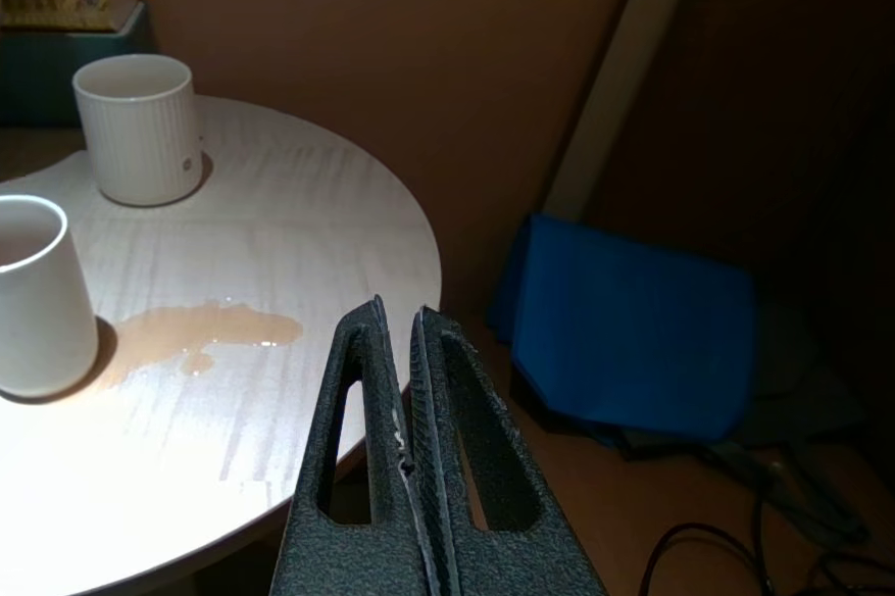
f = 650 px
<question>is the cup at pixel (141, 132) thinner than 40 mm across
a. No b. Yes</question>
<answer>a</answer>
